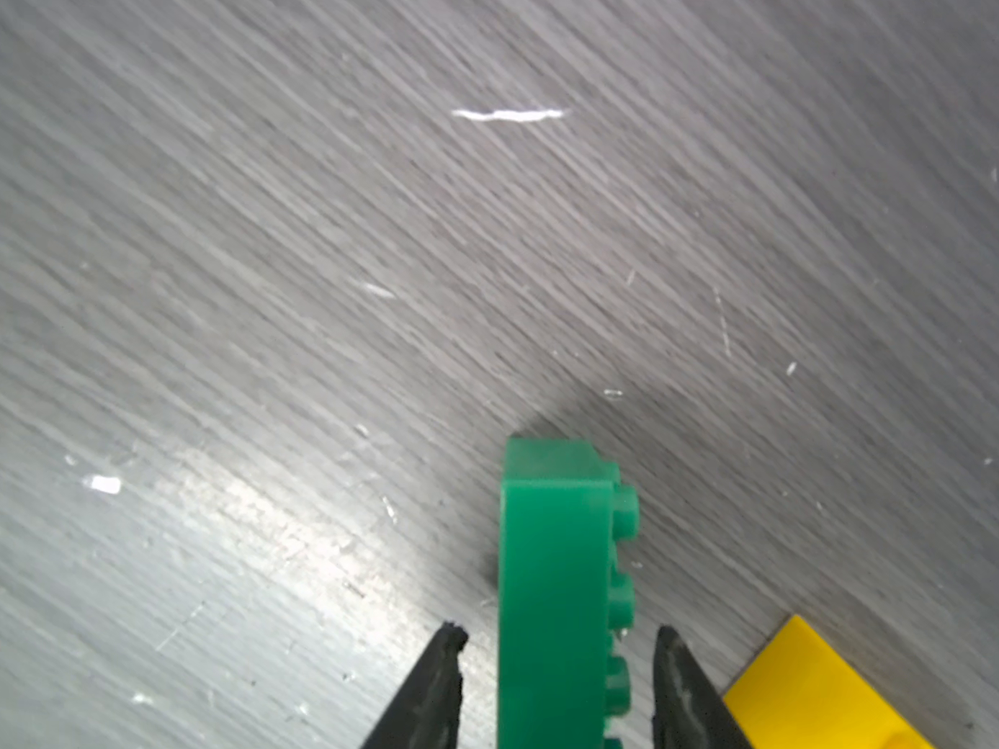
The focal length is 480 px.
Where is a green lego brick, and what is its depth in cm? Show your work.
Location: (567, 601)
Endpoints: (499, 619), (631, 624)
Span in the image = √((631 − 499)² + (624 − 619)²) = 132 px
True span ≈ 2.2 cm
Distance from the camera = focal length × true span / span in the image = 480 × 2.2 / 132 = 8.0 cm
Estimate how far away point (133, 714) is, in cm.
10.8
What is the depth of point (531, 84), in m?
0.10
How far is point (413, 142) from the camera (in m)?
0.10
